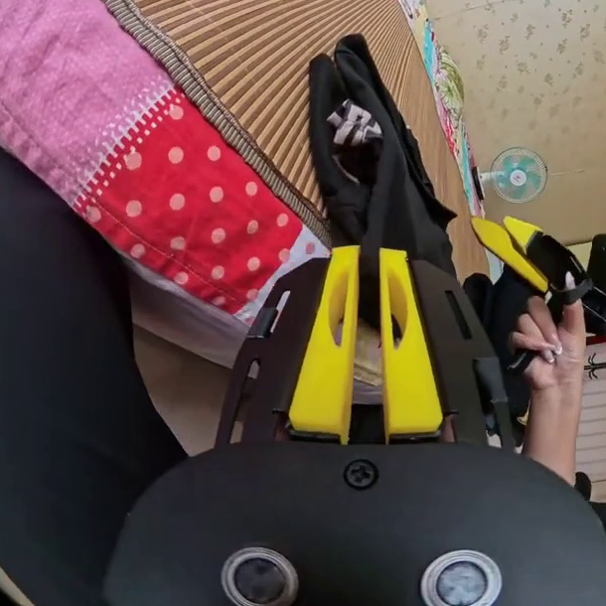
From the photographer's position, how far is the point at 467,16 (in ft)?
2.309

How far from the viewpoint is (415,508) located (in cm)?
4.4

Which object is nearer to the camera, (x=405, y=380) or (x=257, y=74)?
(x=405, y=380)

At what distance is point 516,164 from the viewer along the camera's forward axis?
114.8cm

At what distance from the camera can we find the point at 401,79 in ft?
1.320

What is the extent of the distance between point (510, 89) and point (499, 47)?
0.272 metres

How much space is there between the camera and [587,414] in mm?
1426

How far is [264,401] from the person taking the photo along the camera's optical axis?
0.242 feet

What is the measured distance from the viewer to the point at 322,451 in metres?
0.056

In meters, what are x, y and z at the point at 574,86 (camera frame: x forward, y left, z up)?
(0.715, -1.423, 1.158)

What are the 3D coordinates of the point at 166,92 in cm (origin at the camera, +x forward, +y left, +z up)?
(10.5, 7.2, 9.3)

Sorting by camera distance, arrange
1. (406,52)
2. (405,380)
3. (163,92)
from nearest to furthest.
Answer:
(405,380) < (163,92) < (406,52)

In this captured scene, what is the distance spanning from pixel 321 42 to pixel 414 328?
0.931ft

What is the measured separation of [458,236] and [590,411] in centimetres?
227.3

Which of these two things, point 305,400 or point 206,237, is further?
point 206,237

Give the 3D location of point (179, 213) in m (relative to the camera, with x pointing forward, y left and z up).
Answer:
(0.127, 0.061, 0.040)

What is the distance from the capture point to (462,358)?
0.234 feet

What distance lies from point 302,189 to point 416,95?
1.810ft

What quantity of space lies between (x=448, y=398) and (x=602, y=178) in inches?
95.37

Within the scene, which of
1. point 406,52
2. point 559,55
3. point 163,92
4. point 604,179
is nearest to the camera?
point 163,92

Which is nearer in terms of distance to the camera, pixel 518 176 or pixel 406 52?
pixel 406 52

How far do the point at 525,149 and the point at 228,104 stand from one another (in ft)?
5.703

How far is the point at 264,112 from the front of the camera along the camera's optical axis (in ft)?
0.485
